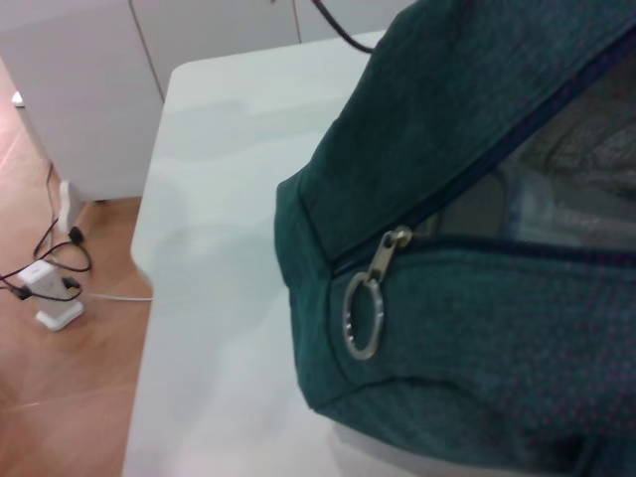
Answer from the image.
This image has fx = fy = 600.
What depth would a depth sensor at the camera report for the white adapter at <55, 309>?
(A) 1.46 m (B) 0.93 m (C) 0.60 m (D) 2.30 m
A

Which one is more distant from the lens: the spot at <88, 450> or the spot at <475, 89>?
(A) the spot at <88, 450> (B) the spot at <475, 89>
A

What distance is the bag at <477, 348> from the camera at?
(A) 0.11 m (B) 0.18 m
B

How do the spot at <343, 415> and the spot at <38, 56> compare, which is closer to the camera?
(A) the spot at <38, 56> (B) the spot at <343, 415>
B

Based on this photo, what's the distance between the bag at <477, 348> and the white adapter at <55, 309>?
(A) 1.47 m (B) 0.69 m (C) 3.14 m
A

